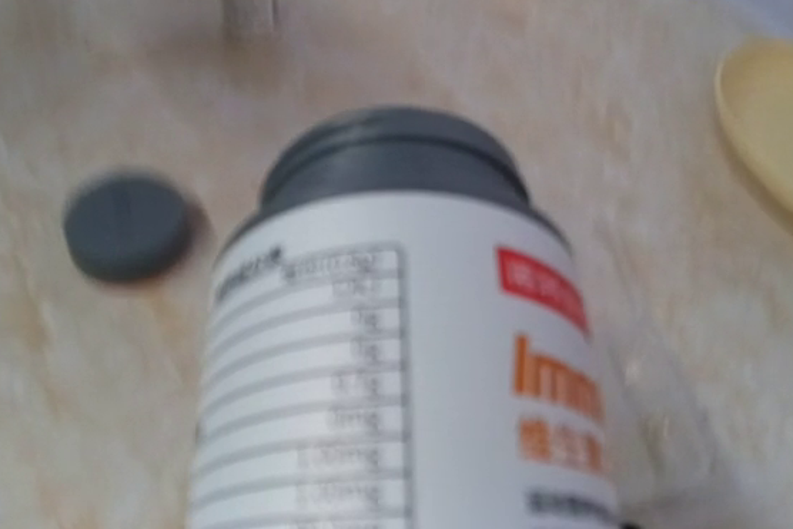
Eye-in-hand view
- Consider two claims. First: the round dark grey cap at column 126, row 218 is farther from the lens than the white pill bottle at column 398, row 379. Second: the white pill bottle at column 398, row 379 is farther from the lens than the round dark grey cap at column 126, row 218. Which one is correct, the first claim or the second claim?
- The first claim.
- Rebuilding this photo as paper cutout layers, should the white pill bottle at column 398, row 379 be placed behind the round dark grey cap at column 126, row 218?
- No.
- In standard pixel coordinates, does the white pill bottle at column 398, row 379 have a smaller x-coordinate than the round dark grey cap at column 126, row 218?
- No.
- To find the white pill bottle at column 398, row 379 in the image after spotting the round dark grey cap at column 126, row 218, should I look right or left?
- Right.
